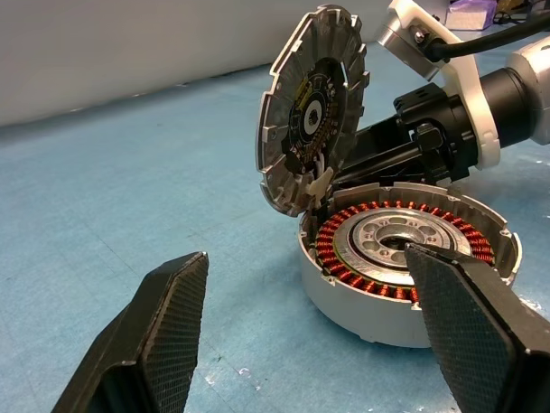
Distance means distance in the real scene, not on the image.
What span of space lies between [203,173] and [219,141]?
76mm

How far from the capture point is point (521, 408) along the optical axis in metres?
0.06

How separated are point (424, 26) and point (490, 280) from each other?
0.15 m

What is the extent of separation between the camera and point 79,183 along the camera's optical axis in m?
0.32

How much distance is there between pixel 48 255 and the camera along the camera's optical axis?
227 millimetres

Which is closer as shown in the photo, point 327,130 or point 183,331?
point 183,331

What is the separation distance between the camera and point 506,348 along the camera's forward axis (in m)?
0.06

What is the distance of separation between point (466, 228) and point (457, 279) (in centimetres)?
10.5

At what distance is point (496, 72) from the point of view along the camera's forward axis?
20.9 centimetres

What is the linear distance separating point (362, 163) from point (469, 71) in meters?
0.07

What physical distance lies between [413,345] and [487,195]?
0.17 m

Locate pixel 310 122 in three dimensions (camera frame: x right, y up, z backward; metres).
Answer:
(0.016, 0.038, -0.161)

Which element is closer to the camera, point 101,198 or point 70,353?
point 70,353

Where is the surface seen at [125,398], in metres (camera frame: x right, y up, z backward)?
(-0.027, -0.034, -0.061)

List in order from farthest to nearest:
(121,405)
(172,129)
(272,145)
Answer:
(172,129)
(272,145)
(121,405)

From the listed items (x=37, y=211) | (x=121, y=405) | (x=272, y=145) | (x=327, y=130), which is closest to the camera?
(x=121, y=405)

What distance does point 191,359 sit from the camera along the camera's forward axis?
86 millimetres

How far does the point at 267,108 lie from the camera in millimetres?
124

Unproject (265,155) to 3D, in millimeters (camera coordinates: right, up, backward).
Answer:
(-4, 19, -133)

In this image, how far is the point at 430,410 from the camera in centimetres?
12.9

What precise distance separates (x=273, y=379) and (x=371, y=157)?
0.432 feet

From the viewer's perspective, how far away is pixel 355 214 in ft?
0.61

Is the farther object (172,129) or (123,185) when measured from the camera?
(172,129)
